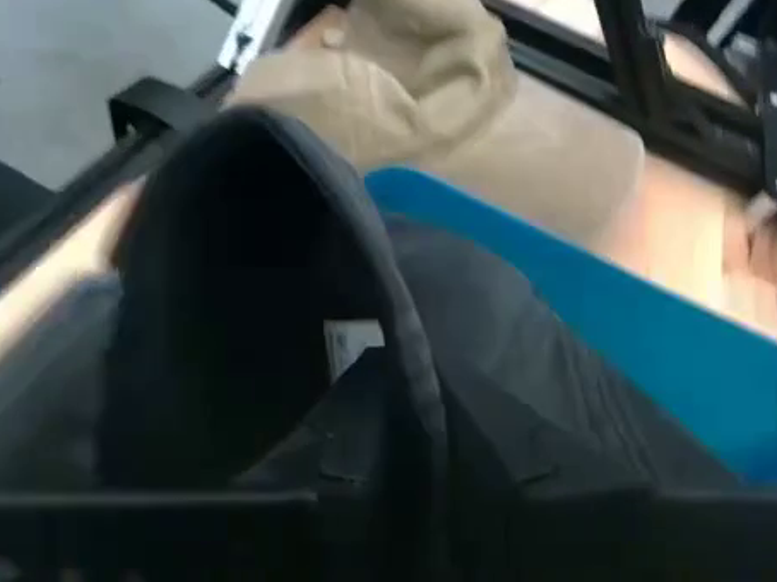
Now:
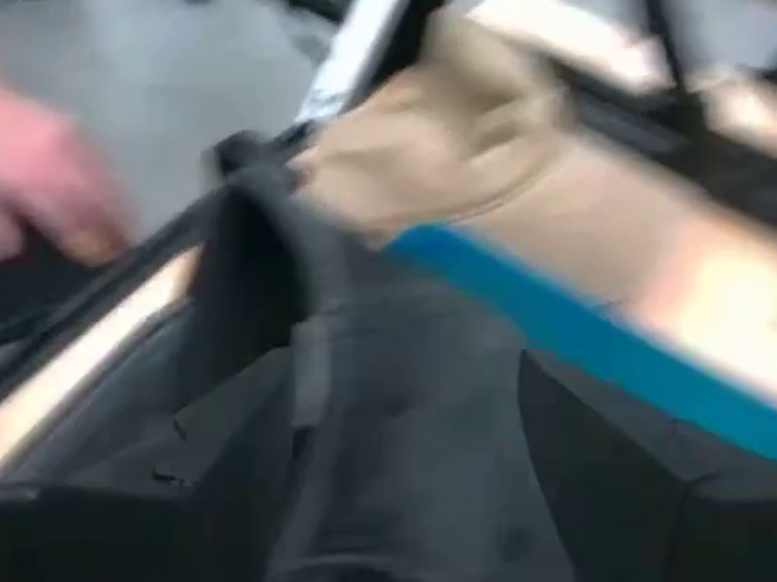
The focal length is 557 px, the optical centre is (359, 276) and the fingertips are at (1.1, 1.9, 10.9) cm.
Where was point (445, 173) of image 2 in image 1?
[402, 113]
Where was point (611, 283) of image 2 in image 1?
[582, 227]
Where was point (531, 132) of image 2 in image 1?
[485, 69]
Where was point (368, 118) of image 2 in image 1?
[302, 58]
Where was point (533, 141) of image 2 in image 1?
[489, 78]
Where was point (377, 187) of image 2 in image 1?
[328, 130]
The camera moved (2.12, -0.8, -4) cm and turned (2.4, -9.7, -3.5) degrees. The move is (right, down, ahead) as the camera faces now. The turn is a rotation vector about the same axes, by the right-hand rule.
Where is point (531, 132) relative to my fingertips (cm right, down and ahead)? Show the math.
Same point in image 1: (485, 69)
Lens distortion: small
With the camera's turn undone = (485, 69) rotated by (-2.4, 9.7, 3.5) degrees = (599, 96)
Shift in x = 599 - 531 = 68 px
Pixels from centre = 599 - 359 = 240 px
Depth = (focal length * move right - pixels from centre * move ahead) / shift = (557 * 2.12 - 240 * (-4)) / 68 = (1180.84 - (-960)) / 68 = 2140.84 / 68 = 31.5 cm
Right of the camera = (x - centre x) * depth / focal length = (531 - 359) * 31.5 / 557 = 9.7 cm
Down from the camera = (y - centre y) * depth / focal length = (132 - 276) * 31.5 / 557 = -8.1 cm
From the fingertips = (right, down, depth) - fingertips = (9.7, -8.1, 31.5) - (1.1, 1.9, 10.9) = (8.6, -10.0, 20.6) cm
Would closing now pinch that exact spot? no
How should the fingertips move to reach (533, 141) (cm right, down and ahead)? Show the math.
Same point in image 1: (489, 78)
Lens distortion: small
With the camera's turn undone = (489, 78) rotated by (-2.4, 9.7, 3.5) degrees = (603, 105)
Shift in x = 603 - 533 = 70 px
Pixels from centre = 603 - 359 = 244 px
Depth = (focal length * move right - pixels from centre * move ahead) / shift = (557 * 2.12 - 244 * (-4)) / 70 = (1180.84 - (-976)) / 70 = 2156.84 / 70 = 30.8 cm
Right of the camera = (x - centre x) * depth / focal length = (533 - 359) * 30.8 / 557 = 9.6 cm
Down from the camera = (y - centre y) * depth / focal length = (141 - 276) * 30.8 / 557 = -7.5 cm
From the fingertips = (right, down, depth) - fingertips = (9.6, -7.5, 30.8) - (1.1, 1.9, 10.9) = (8.5, -9.4, 19.9) cm
Would closing now pinch that exact spot? no
